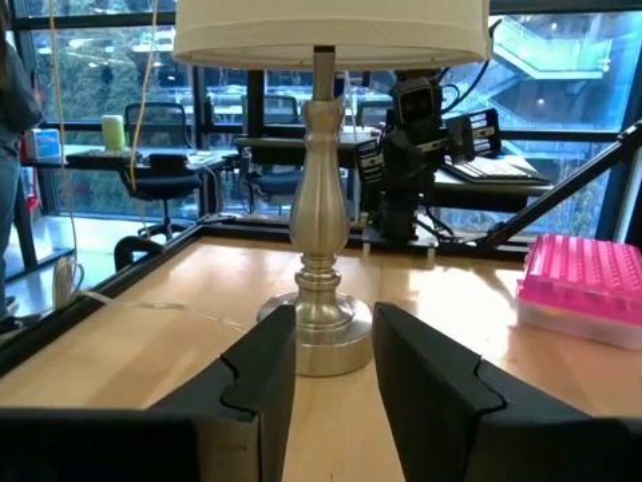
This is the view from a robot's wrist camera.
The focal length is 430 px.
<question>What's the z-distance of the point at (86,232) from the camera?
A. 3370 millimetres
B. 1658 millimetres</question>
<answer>A</answer>
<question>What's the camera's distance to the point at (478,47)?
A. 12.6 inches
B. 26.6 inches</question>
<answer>A</answer>
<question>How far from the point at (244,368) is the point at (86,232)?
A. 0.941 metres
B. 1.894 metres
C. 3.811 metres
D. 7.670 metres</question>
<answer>C</answer>
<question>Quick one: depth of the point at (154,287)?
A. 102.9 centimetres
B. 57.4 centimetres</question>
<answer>B</answer>
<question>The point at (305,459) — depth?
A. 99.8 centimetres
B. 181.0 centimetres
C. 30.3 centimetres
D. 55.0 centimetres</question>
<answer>C</answer>
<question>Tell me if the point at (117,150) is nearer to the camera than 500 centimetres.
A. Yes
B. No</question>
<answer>A</answer>
